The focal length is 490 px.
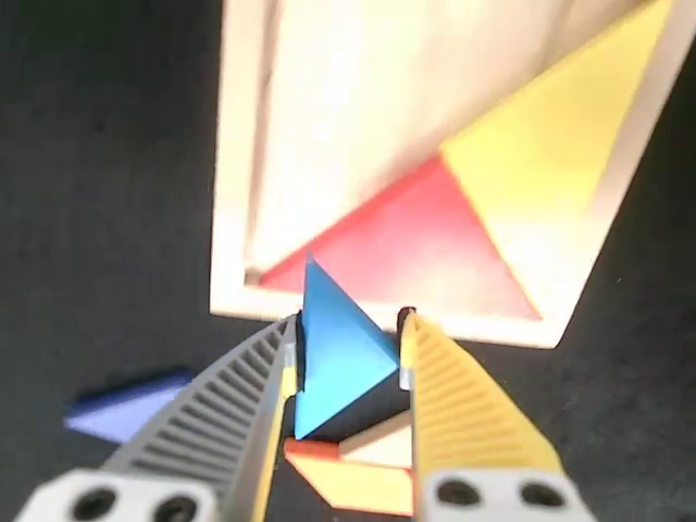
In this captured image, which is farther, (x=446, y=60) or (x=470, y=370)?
(x=446, y=60)

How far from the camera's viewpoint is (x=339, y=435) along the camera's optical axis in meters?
0.192

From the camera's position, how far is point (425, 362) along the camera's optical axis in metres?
0.109

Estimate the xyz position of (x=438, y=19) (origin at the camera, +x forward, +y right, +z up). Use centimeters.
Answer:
(12.6, 2.6, 6.0)

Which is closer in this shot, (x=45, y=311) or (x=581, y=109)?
(x=581, y=109)

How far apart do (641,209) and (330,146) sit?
9.9 centimetres

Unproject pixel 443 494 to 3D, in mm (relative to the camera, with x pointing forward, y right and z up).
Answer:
(77, 16, -37)

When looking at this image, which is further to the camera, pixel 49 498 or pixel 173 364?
pixel 173 364

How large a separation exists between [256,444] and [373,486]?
125 millimetres

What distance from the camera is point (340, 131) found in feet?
0.454

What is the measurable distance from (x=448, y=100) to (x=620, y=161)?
56mm

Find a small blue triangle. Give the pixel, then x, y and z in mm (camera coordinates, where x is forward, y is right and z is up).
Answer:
(336,358), at (122, 0, -25)

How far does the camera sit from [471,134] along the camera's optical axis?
0.455ft

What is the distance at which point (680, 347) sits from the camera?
18.0cm

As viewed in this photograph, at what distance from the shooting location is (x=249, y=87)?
13.2 centimetres

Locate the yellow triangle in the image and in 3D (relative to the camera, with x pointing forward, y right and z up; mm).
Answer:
[545, 163], at (145, 61, 27)

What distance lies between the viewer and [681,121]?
143mm

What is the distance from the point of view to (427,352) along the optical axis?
0.112m

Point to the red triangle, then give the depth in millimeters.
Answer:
(414, 246), 155 millimeters

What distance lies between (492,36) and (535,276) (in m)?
0.076
